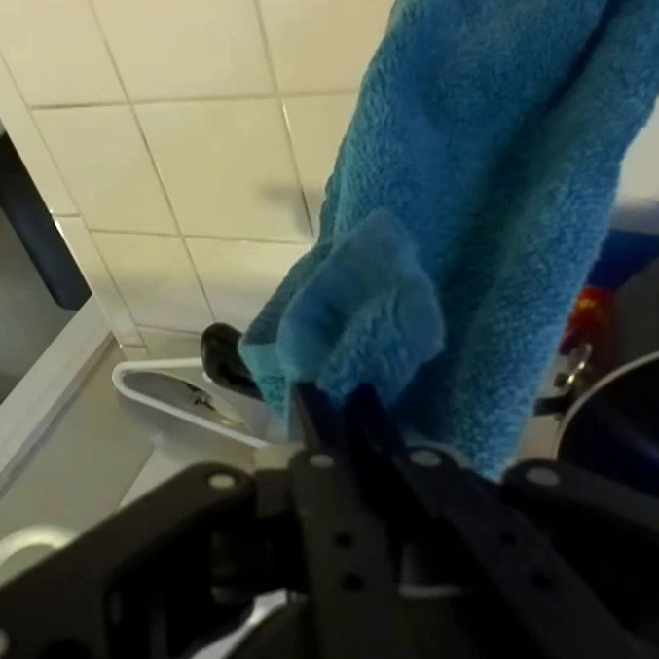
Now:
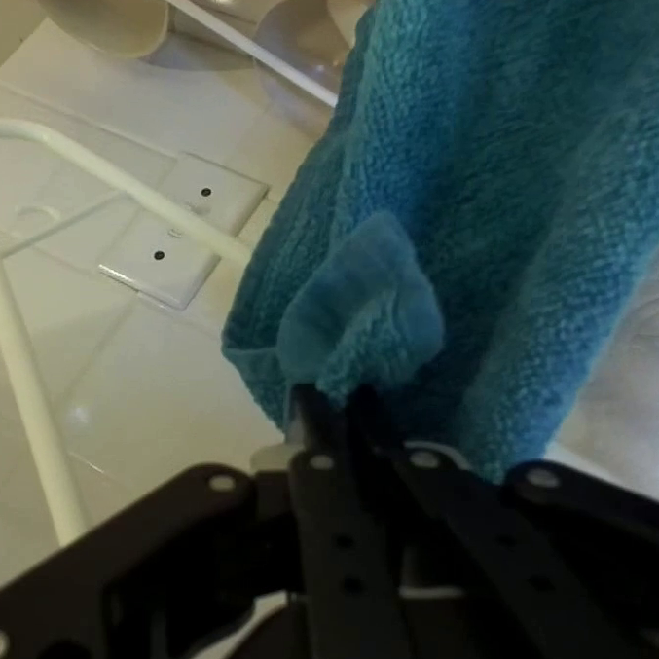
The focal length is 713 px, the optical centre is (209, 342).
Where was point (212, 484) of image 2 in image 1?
on the gripper
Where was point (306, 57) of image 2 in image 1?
hidden
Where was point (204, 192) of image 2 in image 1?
hidden
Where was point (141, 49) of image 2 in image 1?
hidden
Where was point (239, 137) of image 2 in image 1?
hidden
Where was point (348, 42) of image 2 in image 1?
hidden
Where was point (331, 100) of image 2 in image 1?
hidden
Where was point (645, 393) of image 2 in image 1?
out of view
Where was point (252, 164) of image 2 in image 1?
hidden
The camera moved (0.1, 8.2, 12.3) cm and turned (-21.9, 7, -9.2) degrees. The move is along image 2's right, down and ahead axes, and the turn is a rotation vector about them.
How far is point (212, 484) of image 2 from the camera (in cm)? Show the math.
In image 1: it moves with the camera, so can't triangulate
Estimated depth ~ 11.8 cm
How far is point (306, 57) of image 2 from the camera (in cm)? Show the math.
In image 1: hidden, so can't triangulate
Estimated depth ~ 45.9 cm
